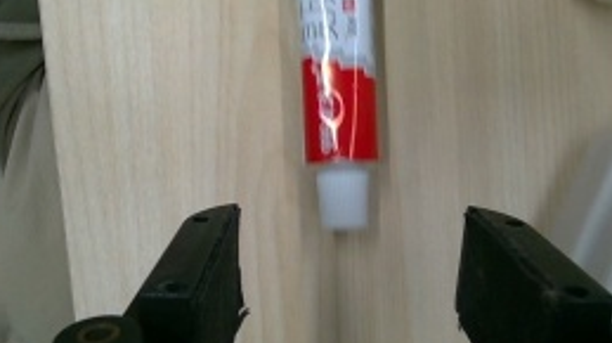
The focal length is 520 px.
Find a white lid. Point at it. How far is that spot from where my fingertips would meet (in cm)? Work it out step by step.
Where the fingertips would meet: pixel (339, 235), depth ≈ 11.2 cm
White lid: pixel (343, 178), depth ≈ 14.3 cm
Ahead = object depth − fingertip depth = 14.3 − 11.2 = 3.1 cm
Right of the fingertips ≈ 0.3 cm
Down from the fingertips ≈ -1.4 cm
Distance = √(ahead² + right² + down²) = √(3.1² + 0.3² + (-1.4)²) = 3.4 cm
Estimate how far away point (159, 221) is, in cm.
16.2
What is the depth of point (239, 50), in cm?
15.8
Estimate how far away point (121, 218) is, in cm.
16.2
